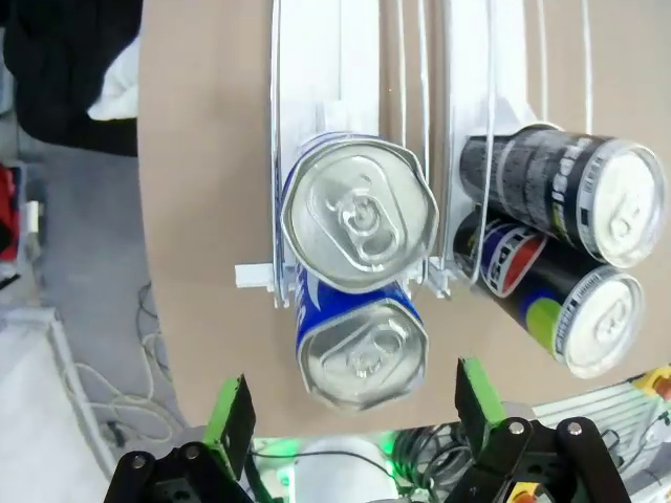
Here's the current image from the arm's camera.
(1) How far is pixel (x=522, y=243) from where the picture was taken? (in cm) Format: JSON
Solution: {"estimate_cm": 19.5}
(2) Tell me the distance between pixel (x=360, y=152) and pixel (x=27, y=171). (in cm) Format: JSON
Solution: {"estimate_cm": 143.2}
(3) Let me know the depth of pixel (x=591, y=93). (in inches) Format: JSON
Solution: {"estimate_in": 9.9}
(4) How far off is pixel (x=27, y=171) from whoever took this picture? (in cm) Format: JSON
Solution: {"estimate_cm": 96.5}
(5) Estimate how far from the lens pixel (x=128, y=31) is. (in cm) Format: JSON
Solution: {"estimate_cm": 51.4}
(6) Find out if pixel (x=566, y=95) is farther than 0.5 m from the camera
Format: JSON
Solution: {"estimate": false}
